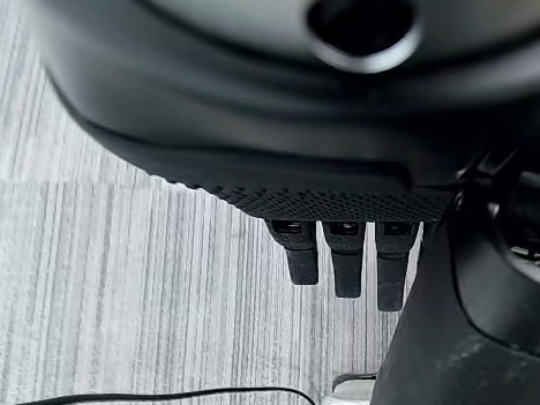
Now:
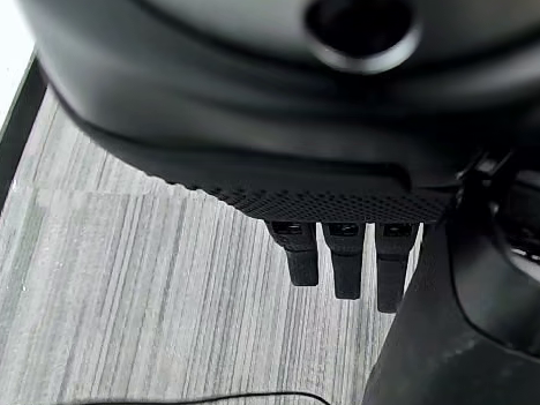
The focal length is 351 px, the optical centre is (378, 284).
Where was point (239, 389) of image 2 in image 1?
[191, 390]
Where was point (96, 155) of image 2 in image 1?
[6, 136]
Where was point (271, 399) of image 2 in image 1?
[226, 399]
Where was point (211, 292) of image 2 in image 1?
[151, 291]
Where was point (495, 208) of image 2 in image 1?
on the gripper
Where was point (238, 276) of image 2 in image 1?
[179, 271]
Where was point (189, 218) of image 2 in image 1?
[119, 208]
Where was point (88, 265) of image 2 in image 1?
[11, 268]
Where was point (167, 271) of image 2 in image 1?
[100, 270]
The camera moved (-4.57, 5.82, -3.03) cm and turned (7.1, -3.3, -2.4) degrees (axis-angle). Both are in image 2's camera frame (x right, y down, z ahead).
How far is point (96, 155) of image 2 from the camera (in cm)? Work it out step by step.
Match in image 1: (6, 136)
Lens distortion: too large to triangulate
Depth: about 72.4 cm
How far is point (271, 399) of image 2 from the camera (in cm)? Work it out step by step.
Match in image 1: (226, 399)
Lens distortion: small
Without the rotation = (226, 399) rotated by (-7.1, 3.3, 2.4) degrees = (237, 440)
Shift in y = 440 - 399 = 41 px
Pixels from centre = 440 - 284 = 156 px
Depth = (focal length * move down - pixels from centre * move ahead) / shift = (351 * 5.82 - 156 * (-3.03)) / 41 = (2042.82 - (-472.68)) / 41 = 2515.5 / 41 = 61.4 cm
